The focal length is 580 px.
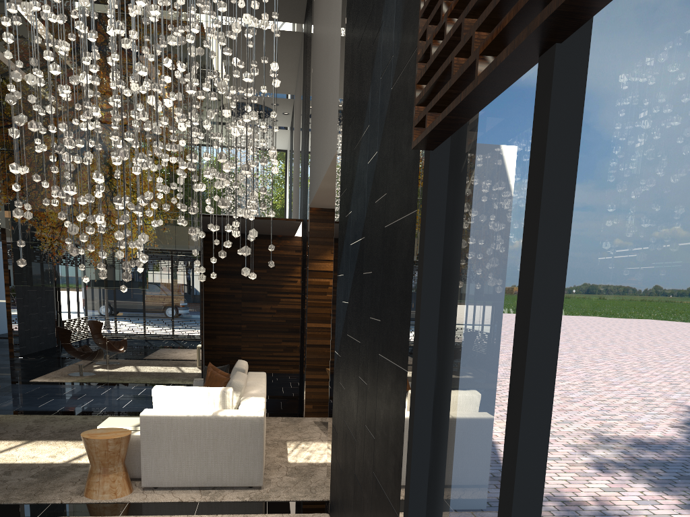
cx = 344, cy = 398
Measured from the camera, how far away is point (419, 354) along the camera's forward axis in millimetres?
1710

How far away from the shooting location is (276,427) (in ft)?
24.2

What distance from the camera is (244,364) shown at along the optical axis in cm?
694

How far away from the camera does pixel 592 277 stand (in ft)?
2.92

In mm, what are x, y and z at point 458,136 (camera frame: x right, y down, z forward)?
(300, -691, 1536)

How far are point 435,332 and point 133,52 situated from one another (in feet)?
7.29

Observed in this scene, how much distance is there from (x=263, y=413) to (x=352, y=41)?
2857 millimetres

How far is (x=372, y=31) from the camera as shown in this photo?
2897 mm

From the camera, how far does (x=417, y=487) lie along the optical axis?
1786 millimetres

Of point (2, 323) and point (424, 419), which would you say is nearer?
point (424, 419)

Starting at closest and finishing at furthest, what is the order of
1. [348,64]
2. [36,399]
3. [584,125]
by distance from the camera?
[584,125], [348,64], [36,399]

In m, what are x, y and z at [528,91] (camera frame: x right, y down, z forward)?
(0.35, -0.59, 1.12)

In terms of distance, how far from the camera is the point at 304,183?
850cm

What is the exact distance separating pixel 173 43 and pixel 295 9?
7195 millimetres

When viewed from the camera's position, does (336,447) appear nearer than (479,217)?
No

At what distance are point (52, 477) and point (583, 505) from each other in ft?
17.3

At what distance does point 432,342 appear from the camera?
5.60 ft

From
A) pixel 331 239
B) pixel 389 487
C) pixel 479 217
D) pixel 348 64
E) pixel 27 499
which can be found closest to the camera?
pixel 479 217

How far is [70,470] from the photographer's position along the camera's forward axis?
5.41 m

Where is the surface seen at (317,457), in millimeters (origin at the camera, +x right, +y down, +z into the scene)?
(-296, 630, 6145)

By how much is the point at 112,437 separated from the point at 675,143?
183 inches

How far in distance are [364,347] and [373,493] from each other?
0.78 metres

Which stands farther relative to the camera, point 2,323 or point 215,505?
point 2,323
